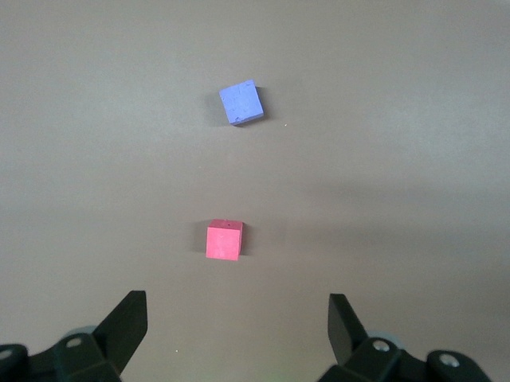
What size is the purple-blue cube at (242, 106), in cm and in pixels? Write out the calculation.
Physical span: about 6.3 cm
Edge pixels: (235, 85), (248, 121)
Span in the image = sqrt((248 - 235)^2 + (121 - 85)^2) = 38 px
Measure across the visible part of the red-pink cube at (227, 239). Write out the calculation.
Physical span: about 6.1 cm
Edge pixels: (207, 238), (240, 241)
Span in the image = sqrt((240 - 207)^2 + (241 - 238)^2) = 33 px
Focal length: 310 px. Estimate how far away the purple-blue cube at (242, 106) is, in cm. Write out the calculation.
Distance from the camera = focal length * physical span / span in the image = 310 * 6.3 / 38 = 51.4 cm
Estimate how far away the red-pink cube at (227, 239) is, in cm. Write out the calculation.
Distance from the camera = focal length * physical span / span in the image = 310 * 6.1 / 33 = 57.3 cm
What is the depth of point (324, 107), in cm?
57.8
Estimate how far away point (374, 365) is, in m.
0.095
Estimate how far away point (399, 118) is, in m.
0.578
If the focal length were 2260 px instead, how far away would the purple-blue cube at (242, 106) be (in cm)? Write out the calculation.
Distance from the camera = focal length * physical span / span in the image = 2260 * 6.3 / 38 = 374.7 cm
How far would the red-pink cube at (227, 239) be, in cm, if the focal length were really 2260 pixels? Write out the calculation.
Distance from the camera = focal length * physical span / span in the image = 2260 * 6.1 / 33 = 417.8 cm
